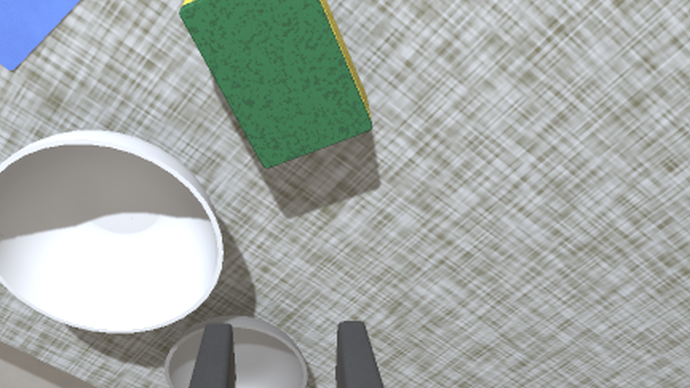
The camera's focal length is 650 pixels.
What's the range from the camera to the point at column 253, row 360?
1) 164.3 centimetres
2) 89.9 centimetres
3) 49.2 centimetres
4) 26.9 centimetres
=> 3
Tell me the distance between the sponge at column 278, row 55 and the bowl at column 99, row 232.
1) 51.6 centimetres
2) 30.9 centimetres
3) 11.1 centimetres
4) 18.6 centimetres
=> 4
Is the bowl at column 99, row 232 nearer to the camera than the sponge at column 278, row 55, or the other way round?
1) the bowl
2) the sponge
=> 2
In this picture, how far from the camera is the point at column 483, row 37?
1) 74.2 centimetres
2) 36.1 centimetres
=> 2
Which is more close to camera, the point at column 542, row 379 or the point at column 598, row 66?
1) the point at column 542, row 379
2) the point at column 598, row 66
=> 2
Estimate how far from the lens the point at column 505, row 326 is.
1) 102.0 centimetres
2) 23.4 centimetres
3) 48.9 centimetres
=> 3
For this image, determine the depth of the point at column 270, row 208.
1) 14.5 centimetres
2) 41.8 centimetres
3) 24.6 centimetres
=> 2
